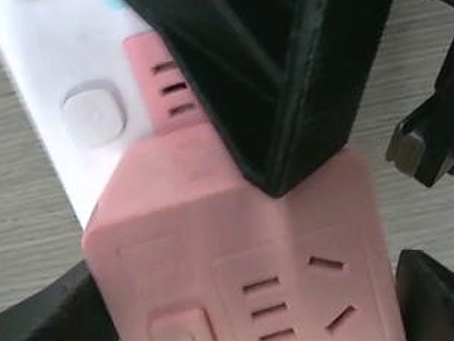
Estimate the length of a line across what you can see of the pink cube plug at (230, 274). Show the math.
Physical span ≈ 5.7 cm
Edge pixels: (105, 301), (384, 242)
Span in the image = √((384 - 105)² + (301 - 242)²) = 285 px
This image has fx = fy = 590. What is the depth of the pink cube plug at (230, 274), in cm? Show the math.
Distance = focal length · physical span / span in the image = 590 · 5.7 / 285 = 11.8 cm
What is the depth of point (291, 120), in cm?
9.0
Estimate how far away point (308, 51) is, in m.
0.080
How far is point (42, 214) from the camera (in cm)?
20.5
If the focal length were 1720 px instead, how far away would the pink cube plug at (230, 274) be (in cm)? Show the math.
Distance = focal length · physical span / span in the image = 1720 · 5.7 / 285 = 34.4 cm
